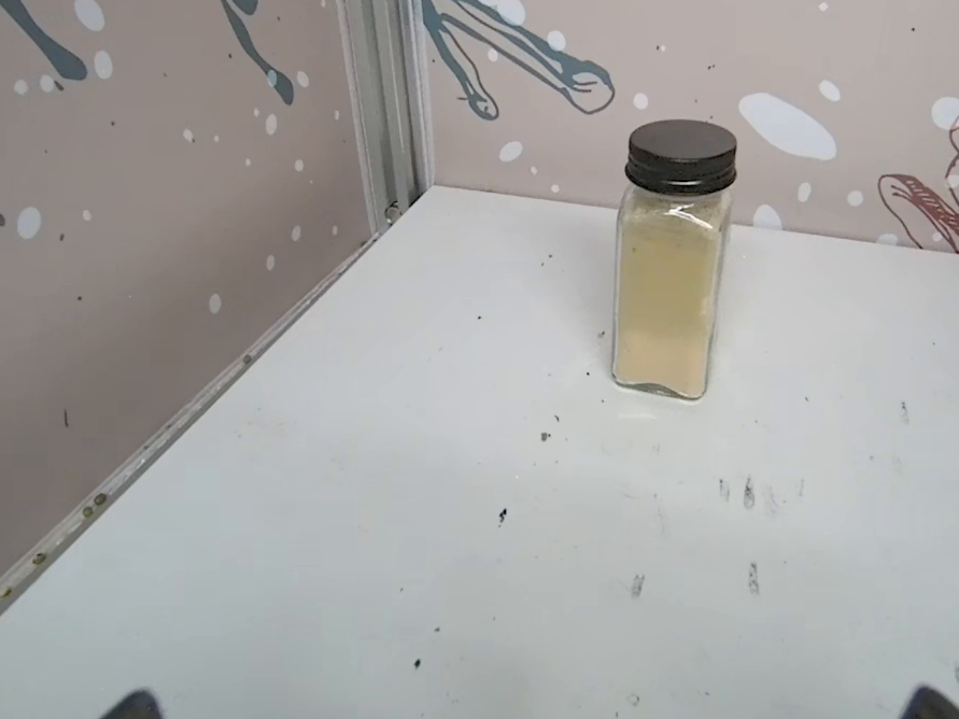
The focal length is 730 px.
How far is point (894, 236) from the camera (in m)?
0.467
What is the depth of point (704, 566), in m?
0.254
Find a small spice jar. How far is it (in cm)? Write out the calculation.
Location: (684, 153)
Opposite edges: (649, 389), (688, 120)
Apparent size = √((688 - 649)² + (389 - 120)²) = 272 px
Actual size ≈ 10.9 cm
Distance = focal length · actual size / apparent size = 730 · 10.9 / 272 = 29.3 cm
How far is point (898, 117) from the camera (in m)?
0.439
